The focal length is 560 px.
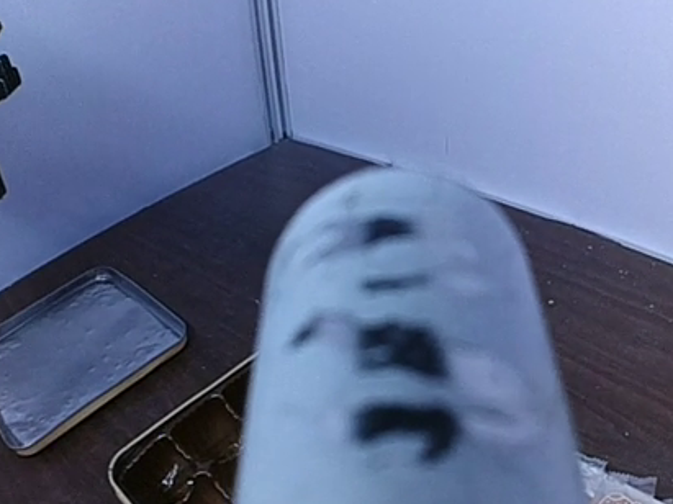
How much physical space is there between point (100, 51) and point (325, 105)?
0.330m

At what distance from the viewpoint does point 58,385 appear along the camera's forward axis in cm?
43.3

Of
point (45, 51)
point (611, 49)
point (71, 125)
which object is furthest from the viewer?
point (71, 125)

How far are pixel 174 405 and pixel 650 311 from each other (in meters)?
0.415

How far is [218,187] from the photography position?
2.376ft

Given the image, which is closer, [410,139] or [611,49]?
[611,49]

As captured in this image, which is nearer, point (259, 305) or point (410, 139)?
point (259, 305)

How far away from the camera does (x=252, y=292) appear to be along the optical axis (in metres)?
0.521

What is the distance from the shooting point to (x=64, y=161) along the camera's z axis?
0.643 m

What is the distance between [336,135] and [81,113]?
365mm

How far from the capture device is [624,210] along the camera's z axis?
54.1 centimetres

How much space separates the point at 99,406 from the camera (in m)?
0.407

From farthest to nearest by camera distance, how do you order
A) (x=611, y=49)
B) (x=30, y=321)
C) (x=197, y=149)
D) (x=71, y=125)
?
(x=197, y=149), (x=71, y=125), (x=30, y=321), (x=611, y=49)

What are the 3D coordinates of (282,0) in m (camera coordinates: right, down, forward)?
(-0.087, -0.370, 0.764)

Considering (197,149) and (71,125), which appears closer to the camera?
(71,125)

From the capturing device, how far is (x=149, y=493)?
292mm

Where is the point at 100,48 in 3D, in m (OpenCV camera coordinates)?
(-0.301, -0.257, 0.631)

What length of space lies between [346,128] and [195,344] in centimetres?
43.3

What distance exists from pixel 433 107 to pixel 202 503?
53.4 cm

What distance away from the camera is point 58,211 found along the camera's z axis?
0.657 meters

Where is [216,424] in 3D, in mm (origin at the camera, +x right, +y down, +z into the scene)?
(-78, 108, 337)

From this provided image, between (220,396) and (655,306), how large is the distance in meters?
0.380

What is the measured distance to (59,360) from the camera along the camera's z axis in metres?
0.460
